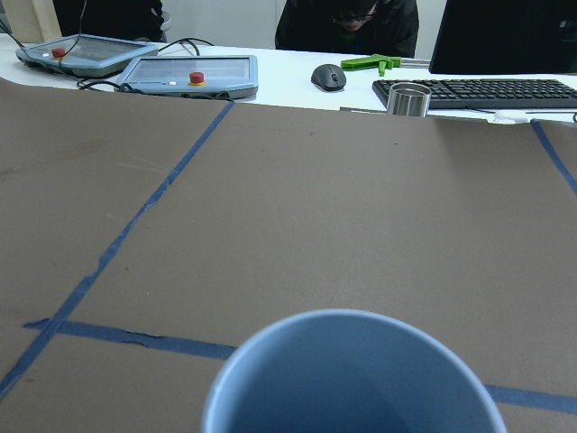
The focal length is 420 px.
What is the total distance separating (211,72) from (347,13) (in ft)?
1.73

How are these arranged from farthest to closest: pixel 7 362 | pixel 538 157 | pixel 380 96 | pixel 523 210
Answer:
pixel 380 96
pixel 538 157
pixel 523 210
pixel 7 362

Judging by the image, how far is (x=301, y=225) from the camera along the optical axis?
360 mm

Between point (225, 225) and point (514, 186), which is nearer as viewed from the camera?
point (225, 225)

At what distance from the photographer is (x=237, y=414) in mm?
147

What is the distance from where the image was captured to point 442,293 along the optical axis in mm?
297

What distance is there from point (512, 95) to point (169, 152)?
0.75 m

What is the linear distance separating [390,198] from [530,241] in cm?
12.2

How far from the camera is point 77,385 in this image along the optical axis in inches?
9.18

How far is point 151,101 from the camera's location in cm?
58.7

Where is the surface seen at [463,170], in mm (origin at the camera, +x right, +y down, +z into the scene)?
(186, -48, 445)

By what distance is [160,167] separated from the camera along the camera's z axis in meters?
0.44

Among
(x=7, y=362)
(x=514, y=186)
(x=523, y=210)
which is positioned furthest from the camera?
(x=514, y=186)

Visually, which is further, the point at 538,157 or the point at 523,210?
the point at 538,157

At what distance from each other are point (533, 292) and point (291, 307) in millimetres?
174

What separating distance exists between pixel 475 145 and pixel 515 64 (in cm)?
20.5

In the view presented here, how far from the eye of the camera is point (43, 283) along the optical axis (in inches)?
11.68

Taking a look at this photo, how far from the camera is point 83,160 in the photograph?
0.45 meters

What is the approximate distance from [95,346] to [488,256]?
29.0 cm

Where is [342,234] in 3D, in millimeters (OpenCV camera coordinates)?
(44, 17, 350)

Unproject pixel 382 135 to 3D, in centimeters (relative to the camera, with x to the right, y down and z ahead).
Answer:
(11.4, -9.7, 51.2)

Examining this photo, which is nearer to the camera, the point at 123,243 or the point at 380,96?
the point at 123,243

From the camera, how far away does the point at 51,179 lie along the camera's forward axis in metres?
0.41
